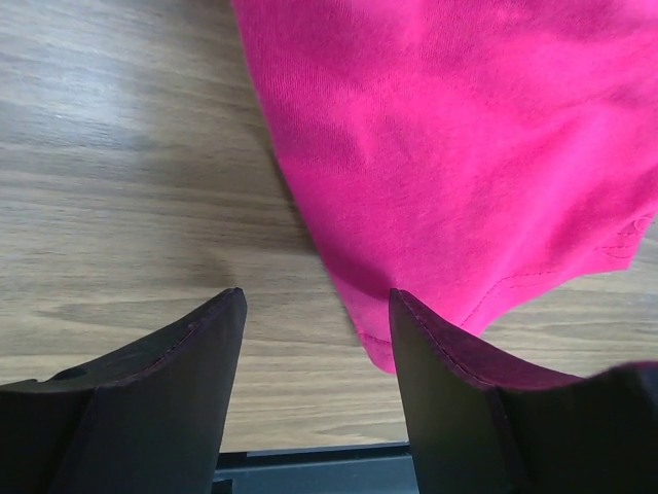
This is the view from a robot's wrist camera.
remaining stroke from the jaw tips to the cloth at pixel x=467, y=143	3 cm
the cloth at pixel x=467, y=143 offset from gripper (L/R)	5 cm right
